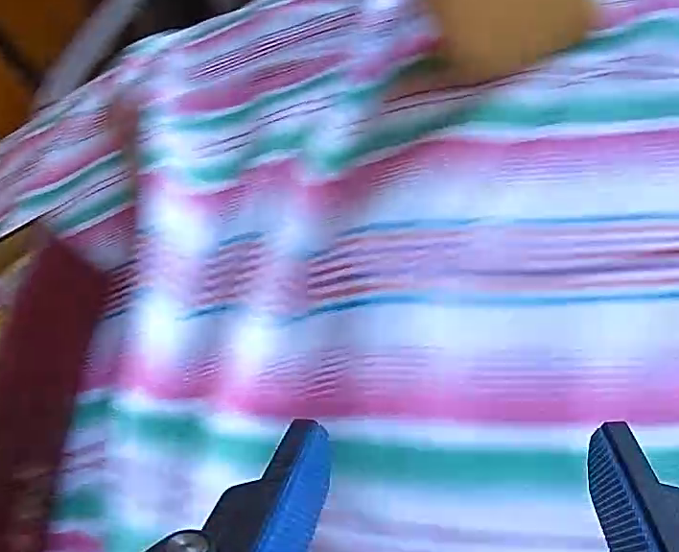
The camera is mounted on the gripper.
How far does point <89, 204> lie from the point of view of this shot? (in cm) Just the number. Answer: 36.8
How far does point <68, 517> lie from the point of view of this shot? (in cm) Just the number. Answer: 22.6
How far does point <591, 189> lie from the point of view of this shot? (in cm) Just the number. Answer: 18.5
